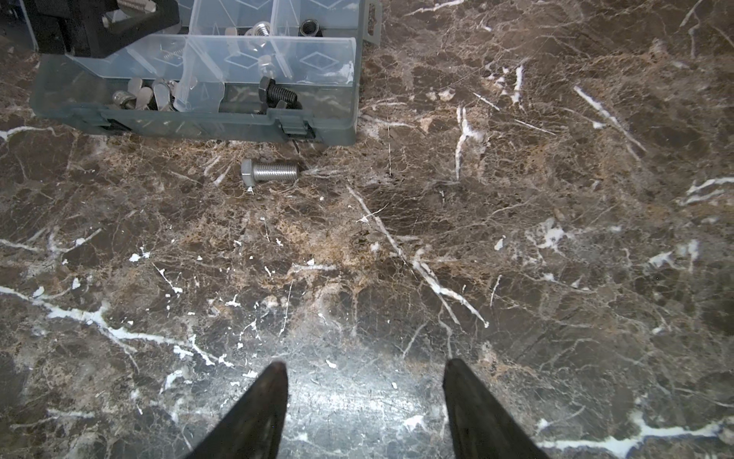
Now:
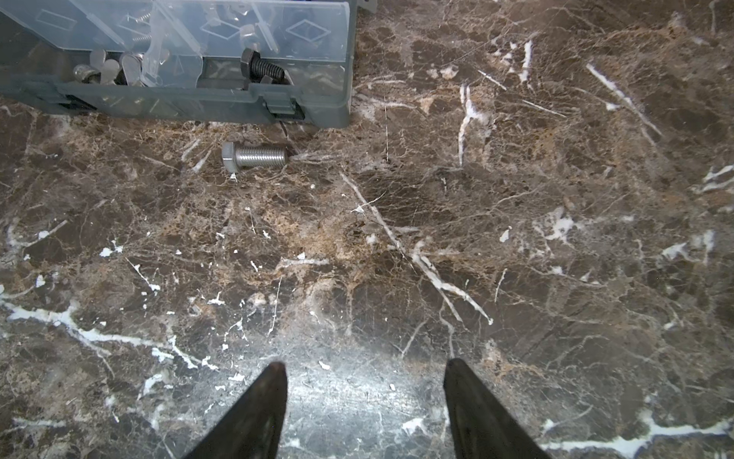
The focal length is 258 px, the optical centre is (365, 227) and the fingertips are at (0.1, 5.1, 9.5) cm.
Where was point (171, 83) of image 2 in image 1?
[197, 106]
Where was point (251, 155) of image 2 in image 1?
[267, 170]
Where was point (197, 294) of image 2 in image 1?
[215, 297]
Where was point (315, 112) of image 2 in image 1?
[325, 132]
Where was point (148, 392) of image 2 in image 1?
[169, 387]
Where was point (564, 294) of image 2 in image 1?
[556, 299]
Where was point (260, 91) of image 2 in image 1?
[277, 115]
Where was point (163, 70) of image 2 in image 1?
[191, 96]
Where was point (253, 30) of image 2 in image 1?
[270, 60]
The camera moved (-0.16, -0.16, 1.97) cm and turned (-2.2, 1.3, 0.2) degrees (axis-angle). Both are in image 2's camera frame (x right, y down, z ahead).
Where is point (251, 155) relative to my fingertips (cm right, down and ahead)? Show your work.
In image 1: (267, 170)
Lens distortion: small
Corrected for the turn = (267, 170) rotated by (2.2, -1.3, -0.2) degrees = (259, 159)
Parallax in x = 259 - 251 = 8 px, too small to triangulate
Estimated depth ≈ 21.8 cm
Right of the camera ≈ -9.6 cm
Down from the camera ≈ -5.7 cm
Offset = (right, down, depth) - fingertips = (-9.6, -5.7, 21.8) - (0.1, 5.1, 9.5) = (-9.7, -10.8, 12.3) cm
Between the fingers? no
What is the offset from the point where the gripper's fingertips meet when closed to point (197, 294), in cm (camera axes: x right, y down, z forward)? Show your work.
In image 1: (215, 297)
Lens distortion: small
Corrected for the turn = (215, 297) rotated by (2.2, -1.3, -0.2) degrees = (209, 288)
Parallax in x = 209 - 197 = 12 px
Pixels from centre = 209 - 365 = -156 px
Depth = (focal length * move right - pixels from centre * move ahead) / parallax = (258 * (-0.16) - (-156) * 1.97) / 12 = (-41.28 - (-307.32)) / 12 = 266.04 / 12 = 22.2 cm
Right of the camera ≈ -14.5 cm
Down from the camera ≈ 5.4 cm
Offset = (right, down, depth) - fingertips = (-14.5, 5.4, 22.2) - (0.1, 5.1, 9.5) = (-14.6, 0.3, 12.7) cm
Between the fingers? no
